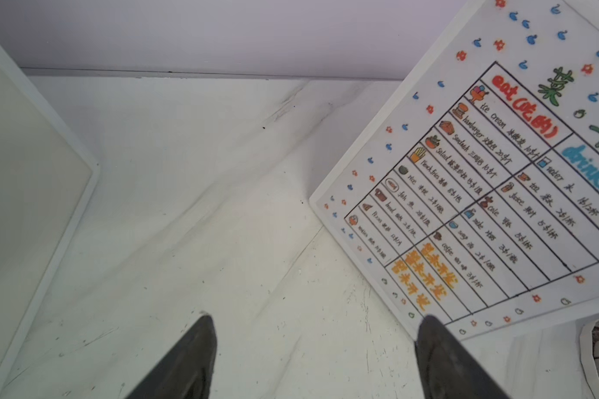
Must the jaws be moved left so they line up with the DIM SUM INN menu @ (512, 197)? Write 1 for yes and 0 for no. 0
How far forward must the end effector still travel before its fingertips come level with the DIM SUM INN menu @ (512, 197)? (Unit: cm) 14.0cm
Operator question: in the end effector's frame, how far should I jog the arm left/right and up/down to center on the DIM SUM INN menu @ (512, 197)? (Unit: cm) right: 15.6cm; down: 4.0cm
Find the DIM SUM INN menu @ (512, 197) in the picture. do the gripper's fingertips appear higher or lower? lower
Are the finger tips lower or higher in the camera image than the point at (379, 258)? lower
